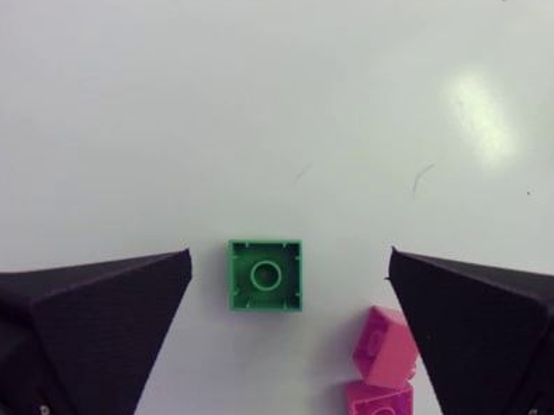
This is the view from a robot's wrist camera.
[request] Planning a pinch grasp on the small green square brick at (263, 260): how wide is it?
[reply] 3.1 centimeters or so.
